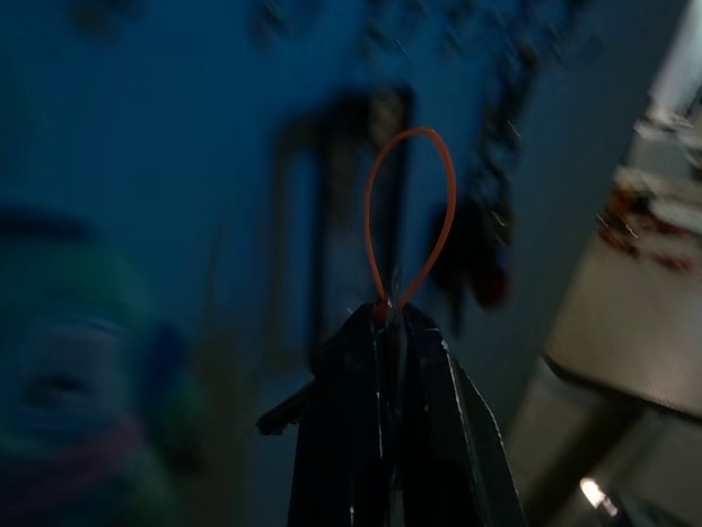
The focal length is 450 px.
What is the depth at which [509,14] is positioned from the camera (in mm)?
193

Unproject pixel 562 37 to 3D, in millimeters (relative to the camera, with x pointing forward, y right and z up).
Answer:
(226, 108, 115)

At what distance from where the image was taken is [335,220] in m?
0.173

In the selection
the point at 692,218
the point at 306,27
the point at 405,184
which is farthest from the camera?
the point at 692,218

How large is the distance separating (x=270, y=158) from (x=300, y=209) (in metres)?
0.023

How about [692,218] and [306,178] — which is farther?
[692,218]

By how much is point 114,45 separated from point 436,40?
117mm

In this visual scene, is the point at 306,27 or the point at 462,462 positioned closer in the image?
the point at 462,462

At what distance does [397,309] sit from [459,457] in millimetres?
45

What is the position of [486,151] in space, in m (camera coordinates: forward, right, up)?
(0.219, 0.067, 0.055)

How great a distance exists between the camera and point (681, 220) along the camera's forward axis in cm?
96.8

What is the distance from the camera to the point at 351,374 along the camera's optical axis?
8.1 centimetres

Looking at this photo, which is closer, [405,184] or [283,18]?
[283,18]

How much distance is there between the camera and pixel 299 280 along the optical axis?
174mm

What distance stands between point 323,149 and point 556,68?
0.156 meters

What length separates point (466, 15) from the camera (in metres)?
0.176

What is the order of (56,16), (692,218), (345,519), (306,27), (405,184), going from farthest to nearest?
(692,218)
(405,184)
(306,27)
(56,16)
(345,519)

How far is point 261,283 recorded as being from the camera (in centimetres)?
16.3

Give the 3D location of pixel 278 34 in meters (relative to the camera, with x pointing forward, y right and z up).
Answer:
(0.130, -0.021, 0.067)

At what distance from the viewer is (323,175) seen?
0.526 ft

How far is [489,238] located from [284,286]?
4.28 inches

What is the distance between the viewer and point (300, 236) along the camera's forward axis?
0.166 m
